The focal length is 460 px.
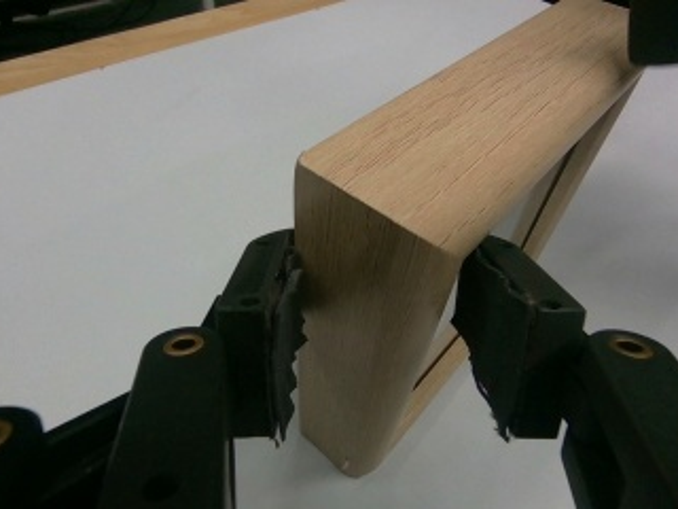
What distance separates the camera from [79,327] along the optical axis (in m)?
0.190

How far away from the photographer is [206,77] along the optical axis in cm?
33.2

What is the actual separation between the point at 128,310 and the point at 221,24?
0.343 meters

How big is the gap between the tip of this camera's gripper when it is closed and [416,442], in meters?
0.082

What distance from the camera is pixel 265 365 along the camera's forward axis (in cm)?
7.4

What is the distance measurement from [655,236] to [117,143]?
1.014 ft

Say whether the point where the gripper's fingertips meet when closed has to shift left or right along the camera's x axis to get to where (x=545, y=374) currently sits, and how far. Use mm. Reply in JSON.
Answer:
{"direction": "right", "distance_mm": 20}

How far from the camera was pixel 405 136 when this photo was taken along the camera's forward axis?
0.082 metres

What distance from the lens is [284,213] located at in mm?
242

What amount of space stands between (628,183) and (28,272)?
326mm

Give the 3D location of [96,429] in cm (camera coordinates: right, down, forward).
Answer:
(-3.4, 2.4, 6.4)

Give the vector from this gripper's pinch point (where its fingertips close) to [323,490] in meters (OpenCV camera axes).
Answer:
(-0.014, 0.072, 0.040)

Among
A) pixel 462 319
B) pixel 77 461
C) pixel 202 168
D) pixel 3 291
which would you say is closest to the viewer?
pixel 77 461

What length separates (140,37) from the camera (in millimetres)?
412

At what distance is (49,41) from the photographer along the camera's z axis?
5.267ft

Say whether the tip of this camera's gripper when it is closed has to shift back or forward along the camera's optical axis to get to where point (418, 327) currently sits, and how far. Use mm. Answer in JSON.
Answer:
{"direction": "back", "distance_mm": 30}

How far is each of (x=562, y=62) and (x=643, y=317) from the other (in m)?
0.149

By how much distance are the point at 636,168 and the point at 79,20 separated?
2027mm

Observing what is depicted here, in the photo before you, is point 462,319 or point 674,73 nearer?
point 462,319

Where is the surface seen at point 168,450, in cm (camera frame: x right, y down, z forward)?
(-1.9, 2.2, 5.0)

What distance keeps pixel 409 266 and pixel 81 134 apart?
0.911 feet

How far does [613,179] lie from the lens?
10.89 inches

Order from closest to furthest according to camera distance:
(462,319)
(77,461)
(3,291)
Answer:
1. (77,461)
2. (462,319)
3. (3,291)

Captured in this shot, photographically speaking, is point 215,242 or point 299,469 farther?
point 215,242

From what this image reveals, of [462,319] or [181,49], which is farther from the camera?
[181,49]

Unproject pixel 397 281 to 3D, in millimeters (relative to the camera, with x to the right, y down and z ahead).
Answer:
(9, 4, 75)

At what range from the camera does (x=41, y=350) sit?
18.2 cm
